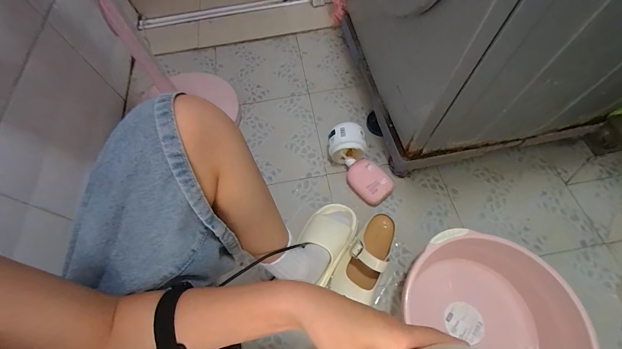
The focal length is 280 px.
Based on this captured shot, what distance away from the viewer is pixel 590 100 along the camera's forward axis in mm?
587

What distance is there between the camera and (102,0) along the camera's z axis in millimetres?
537

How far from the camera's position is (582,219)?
68.8 cm

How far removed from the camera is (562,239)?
2.195ft

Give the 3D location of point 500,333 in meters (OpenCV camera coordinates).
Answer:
(0.378, 0.318, 0.549)

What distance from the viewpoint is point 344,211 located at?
0.674 metres

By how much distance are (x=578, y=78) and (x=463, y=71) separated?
25.2 centimetres

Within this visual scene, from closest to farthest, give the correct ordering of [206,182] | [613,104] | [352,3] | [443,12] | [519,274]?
1. [206,182]
2. [443,12]
3. [519,274]
4. [613,104]
5. [352,3]

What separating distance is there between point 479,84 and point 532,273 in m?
0.379

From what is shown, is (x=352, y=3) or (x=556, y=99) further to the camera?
(x=352, y=3)

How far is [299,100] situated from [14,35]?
746 millimetres

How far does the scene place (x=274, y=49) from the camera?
0.994m

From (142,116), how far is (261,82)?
2.294ft

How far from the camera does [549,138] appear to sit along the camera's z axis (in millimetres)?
721

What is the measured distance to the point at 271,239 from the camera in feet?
1.444

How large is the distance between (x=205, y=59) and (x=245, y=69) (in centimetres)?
16.3

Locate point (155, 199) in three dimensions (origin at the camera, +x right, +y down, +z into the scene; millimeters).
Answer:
(-165, 27, 291)

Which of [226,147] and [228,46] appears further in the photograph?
[228,46]

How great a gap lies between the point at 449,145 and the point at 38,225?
0.929 meters

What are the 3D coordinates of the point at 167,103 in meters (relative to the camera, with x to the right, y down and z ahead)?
(-0.147, -0.072, 0.282)

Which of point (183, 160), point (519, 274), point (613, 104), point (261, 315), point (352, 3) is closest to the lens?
point (261, 315)

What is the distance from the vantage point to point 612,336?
57.5cm

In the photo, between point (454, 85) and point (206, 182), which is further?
point (454, 85)
